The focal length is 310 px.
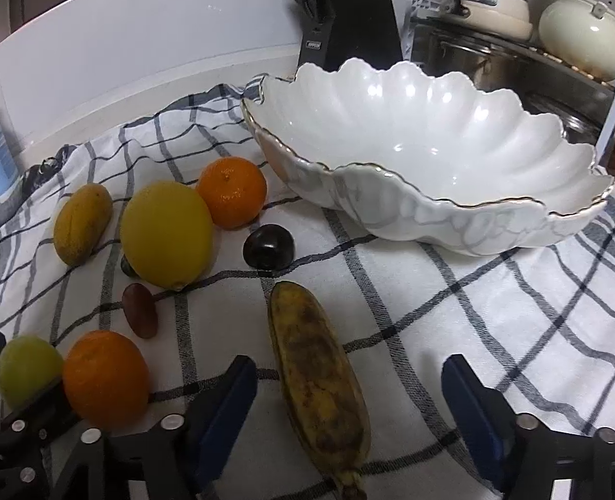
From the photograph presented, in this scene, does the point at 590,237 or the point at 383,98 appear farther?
the point at 383,98

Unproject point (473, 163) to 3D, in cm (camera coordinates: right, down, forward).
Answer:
(15.3, -8.5, 25.4)

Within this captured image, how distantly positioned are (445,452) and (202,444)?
9.9 cm

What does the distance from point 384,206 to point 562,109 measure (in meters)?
0.495

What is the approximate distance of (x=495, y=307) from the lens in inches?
5.90

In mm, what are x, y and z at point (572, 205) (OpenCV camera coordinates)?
(185, -37, 159)

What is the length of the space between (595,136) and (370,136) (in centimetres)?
35.5

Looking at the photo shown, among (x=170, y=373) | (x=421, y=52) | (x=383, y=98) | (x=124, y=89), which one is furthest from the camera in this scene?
(x=421, y=52)

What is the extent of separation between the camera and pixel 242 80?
1.494ft

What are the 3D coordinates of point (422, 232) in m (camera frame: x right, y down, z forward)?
(0.056, -0.009, 0.144)

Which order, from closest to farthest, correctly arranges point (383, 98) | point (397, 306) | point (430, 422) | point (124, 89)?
point (430, 422), point (397, 306), point (383, 98), point (124, 89)

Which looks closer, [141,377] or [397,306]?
[141,377]

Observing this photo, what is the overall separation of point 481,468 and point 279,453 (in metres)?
0.080

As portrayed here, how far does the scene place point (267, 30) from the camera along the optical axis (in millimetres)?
425

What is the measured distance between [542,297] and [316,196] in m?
0.152

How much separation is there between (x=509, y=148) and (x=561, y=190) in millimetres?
87

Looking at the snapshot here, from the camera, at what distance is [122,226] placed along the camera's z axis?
0.152 metres

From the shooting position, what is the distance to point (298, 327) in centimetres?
12.2

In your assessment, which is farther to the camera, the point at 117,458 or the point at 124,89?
the point at 124,89

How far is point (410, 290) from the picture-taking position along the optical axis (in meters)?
0.162

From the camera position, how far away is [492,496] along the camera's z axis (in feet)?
0.266

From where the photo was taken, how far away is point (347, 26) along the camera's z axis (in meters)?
0.361

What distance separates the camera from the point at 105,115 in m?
0.377
